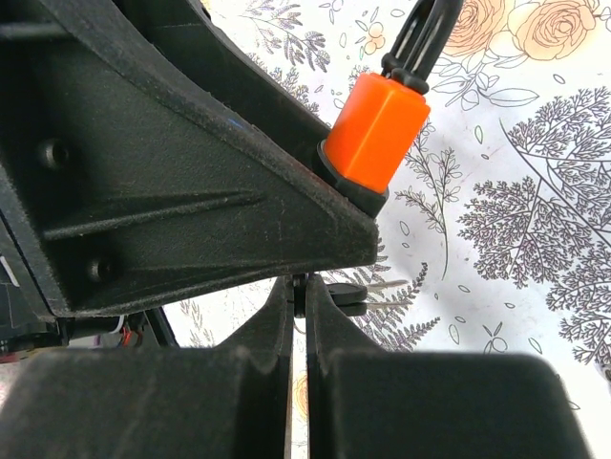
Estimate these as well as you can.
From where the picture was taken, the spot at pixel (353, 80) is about 22.4 cm away.
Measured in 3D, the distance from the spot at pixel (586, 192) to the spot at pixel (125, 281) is 17.4 cm.
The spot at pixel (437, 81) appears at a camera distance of 19.2 cm.
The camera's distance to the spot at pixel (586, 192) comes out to 15.3 cm.
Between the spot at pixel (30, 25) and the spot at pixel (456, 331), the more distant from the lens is the spot at pixel (456, 331).
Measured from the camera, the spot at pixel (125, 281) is 9.7 cm away.
